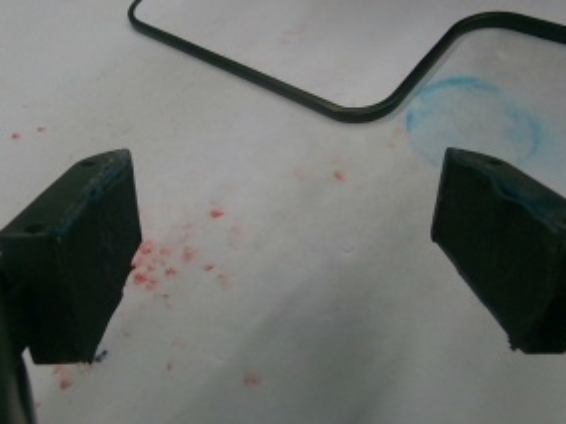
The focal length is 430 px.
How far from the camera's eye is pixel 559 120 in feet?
0.510

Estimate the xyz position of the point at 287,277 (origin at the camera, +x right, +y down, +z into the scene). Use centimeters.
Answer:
(0.1, 2.0, 13.5)

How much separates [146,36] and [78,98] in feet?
0.161

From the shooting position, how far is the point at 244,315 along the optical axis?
130 mm

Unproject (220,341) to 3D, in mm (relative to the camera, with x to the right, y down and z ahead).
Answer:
(-19, 38, 127)

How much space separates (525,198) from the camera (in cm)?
8.3

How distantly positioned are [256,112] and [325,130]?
31mm

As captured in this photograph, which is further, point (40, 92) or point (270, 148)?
point (40, 92)

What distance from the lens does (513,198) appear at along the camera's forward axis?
8.4cm

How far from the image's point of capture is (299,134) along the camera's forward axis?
16.7cm

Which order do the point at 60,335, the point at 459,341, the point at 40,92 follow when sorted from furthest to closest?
the point at 40,92, the point at 459,341, the point at 60,335

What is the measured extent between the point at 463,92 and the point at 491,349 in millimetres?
98

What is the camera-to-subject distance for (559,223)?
0.074 m

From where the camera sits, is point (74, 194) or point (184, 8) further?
point (184, 8)

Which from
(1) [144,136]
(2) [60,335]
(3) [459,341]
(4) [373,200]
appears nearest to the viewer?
(2) [60,335]

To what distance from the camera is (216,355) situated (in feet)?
0.410

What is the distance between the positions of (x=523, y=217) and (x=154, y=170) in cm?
12.9

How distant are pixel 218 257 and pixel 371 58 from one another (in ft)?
0.346

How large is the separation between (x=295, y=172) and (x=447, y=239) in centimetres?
6.7

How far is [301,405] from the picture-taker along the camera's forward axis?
115 millimetres

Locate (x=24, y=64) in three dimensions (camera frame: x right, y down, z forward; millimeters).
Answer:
(-136, -78, 218)

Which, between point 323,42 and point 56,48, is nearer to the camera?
point 323,42

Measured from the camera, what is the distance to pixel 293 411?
115 mm
